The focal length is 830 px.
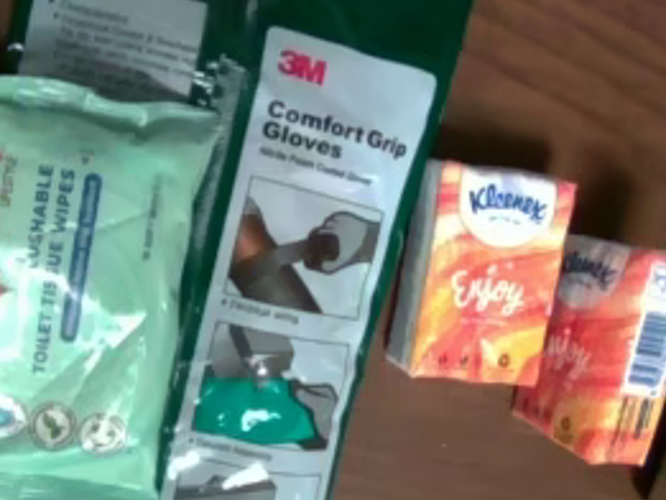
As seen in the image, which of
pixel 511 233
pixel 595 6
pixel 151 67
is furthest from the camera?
pixel 595 6

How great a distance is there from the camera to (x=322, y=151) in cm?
27.1

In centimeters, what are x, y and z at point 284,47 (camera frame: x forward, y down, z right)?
(26.7, -6.3, -1.6)

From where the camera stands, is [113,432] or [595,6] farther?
[595,6]

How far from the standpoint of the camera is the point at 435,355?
280mm

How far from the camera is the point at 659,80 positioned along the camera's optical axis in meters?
0.328

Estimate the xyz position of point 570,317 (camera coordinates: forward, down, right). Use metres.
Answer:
(0.296, 0.024, 0.084)

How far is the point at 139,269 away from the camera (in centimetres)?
24.0

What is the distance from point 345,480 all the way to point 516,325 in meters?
0.087

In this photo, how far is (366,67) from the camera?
0.275m

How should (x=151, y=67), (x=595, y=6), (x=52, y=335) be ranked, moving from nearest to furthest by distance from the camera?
(x=52, y=335)
(x=151, y=67)
(x=595, y=6)

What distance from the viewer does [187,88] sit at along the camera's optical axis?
10.14 inches

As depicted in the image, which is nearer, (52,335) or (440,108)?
(52,335)

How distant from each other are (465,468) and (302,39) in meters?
0.174

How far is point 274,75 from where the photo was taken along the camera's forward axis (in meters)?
0.265

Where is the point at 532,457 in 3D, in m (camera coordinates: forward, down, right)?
(0.333, 0.085, 0.081)

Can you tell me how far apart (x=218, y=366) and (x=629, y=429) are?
141 mm

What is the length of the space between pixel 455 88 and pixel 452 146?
0.067 feet

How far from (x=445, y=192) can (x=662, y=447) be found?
0.168 m

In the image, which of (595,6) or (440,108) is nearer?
(440,108)

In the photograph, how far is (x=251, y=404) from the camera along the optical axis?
0.894ft

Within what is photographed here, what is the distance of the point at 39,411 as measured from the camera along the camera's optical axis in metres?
0.240

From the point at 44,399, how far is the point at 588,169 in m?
0.214
